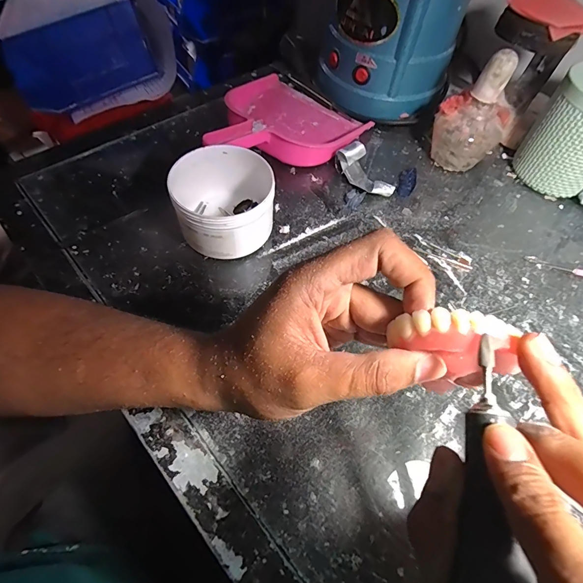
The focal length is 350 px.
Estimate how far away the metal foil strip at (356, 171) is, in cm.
39.3
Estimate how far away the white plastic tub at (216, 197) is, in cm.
33.2
